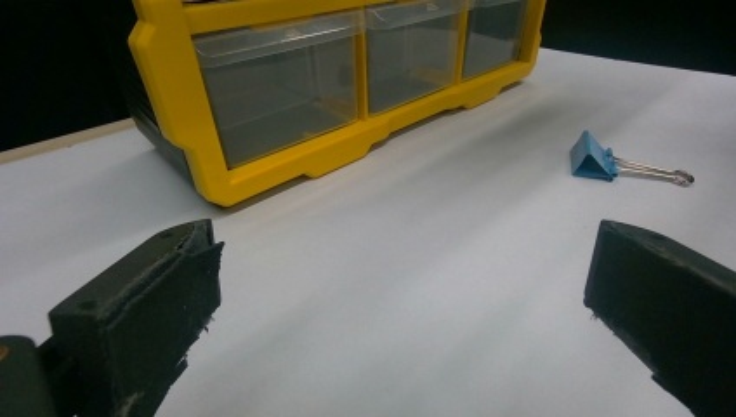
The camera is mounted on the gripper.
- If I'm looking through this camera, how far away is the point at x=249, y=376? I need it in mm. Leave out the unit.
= 160
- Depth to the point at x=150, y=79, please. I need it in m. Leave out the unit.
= 0.184
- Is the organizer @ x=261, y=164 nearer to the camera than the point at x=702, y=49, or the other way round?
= organizer @ x=261, y=164
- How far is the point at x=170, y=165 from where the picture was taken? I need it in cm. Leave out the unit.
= 30.5
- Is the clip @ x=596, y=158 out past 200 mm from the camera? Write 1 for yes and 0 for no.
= 1
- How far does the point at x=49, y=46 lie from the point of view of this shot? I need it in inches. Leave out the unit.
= 13.9
